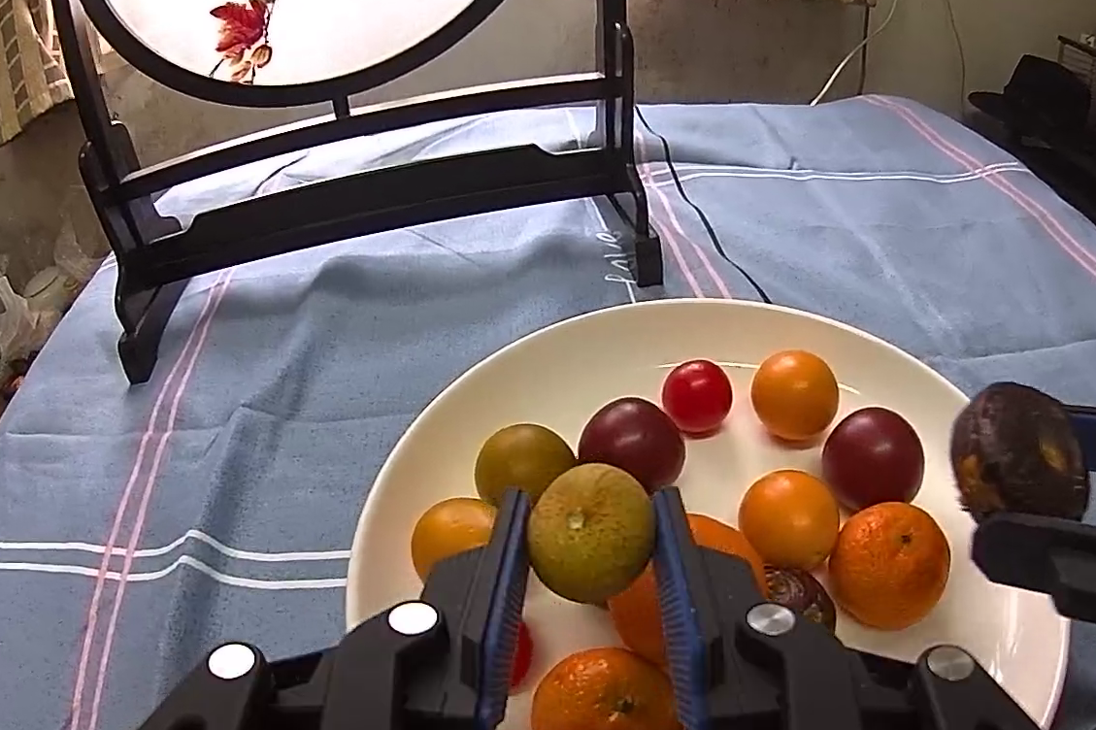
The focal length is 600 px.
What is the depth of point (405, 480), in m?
0.209
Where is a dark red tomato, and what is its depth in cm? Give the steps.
Position in the image: (696, 393)
Opposite edges: (676, 368), (720, 423)
Span in pixels = sqrt((720 - 676)^2 + (423 - 368)^2) = 70 px
Physical span: about 3.0 cm
Distance from the camera = focal length * physical span / span in pixels = 600 * 3.0 / 70 = 25.7 cm
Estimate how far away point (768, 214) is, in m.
0.416
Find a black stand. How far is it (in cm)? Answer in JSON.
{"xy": [157, 253], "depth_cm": 33.2}
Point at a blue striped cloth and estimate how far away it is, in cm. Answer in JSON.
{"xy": [124, 529], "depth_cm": 21.5}
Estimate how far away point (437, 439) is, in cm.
22.5
